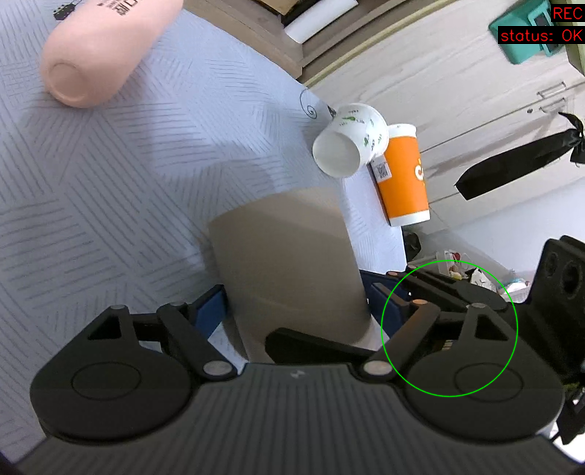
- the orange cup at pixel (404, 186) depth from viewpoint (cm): 34.0
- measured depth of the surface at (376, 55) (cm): 44.8
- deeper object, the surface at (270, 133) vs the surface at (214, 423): surface at (270, 133)
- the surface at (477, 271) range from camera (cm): 59.0
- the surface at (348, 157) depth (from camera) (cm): 25.7
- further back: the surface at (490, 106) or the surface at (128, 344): surface at (490, 106)
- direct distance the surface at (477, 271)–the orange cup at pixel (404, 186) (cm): 44.7
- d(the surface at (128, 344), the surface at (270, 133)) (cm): 21.2
